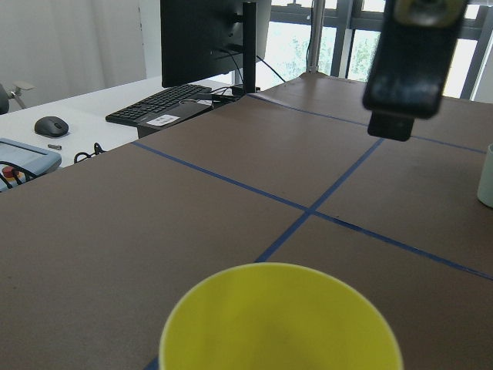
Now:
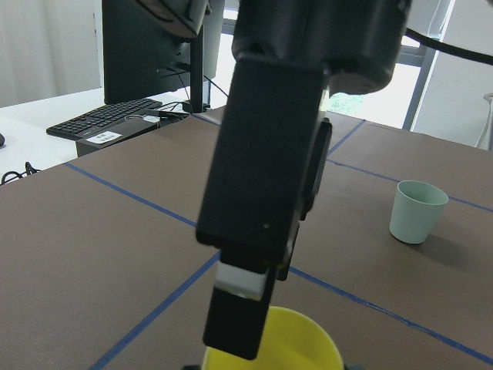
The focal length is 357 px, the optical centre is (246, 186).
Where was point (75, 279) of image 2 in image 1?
[160, 245]
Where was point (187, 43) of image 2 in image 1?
[240, 23]
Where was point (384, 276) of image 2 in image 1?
[479, 242]
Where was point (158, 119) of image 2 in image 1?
[211, 102]
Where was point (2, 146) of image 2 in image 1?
[66, 133]
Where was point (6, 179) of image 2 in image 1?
[78, 160]
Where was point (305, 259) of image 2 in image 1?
[387, 225]
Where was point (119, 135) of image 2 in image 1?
[177, 117]
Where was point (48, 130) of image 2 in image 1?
[107, 118]
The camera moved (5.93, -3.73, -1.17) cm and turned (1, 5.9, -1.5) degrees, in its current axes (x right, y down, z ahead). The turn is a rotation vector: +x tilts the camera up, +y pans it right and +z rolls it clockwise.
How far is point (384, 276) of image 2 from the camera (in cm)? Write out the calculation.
Match in image 1: (479, 242)
Lens distortion: small
Without the rotation = (479, 242) rotated by (-1, -5.9, 1.5) degrees = (429, 250)
Parallax in x = 429 - 384 = 45 px
Pixels from centre = 429 - 246 = 183 px
Depth = (focal length * move right - pixels from centre * move ahead) / parallax = (357 * 5.93 - 183 * (-1.17)) / 45 = (2117.01 - (-214.11)) / 45 = 2331.12 / 45 = 51.8 cm
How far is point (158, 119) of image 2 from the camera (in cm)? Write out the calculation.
Match in image 1: (211, 102)
Lens distortion: small
Without the rotation = (211, 102) rotated by (-1, -5.9, 1.5) degrees = (176, 106)
Parallax in x = 176 - 158 = 18 px
Pixels from centre = 176 - 246 = -70 px
Depth = (focal length * move right - pixels from centre * move ahead) / parallax = (357 * 5.93 - (-70) * (-1.17)) / 18 = (2117.01 - 81.9) / 18 = 2035.11 / 18 = 113.1 cm
